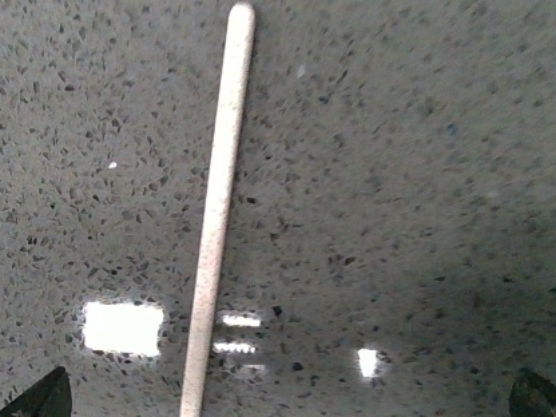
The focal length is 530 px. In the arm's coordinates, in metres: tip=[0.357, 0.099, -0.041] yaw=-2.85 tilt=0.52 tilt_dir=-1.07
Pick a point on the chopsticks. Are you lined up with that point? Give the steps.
Chopsticks: at (209, 257)
Going straight down, the gripper lands at: (286, 335)
Offset right in the picture: about -0.022 m
Offset up in the picture: about 0.023 m
Picture right, in the arm's axes = (cos(yaw), sin(yaw)) = (cos(-2.85), sin(-2.85)) = (-0.958, -0.287)
Picture up, in the arm's axes = (-sin(yaw), cos(yaw)) = (0.287, -0.958)
Move = offset right * picture right + offset up * picture up = -0.022 * (-0.958, -0.287) + 0.023 * (0.287, -0.958) = (0.028, -0.016) m
Target = tip + move = (0.357, 0.099) + (0.028, -0.016) = (0.385, 0.083) m
Length of the move = sqrt(0.028^2 + (-0.016)^2) = 0.032 m
Lined up (within 0.02 m)? 0.032 >= 0.02, so no
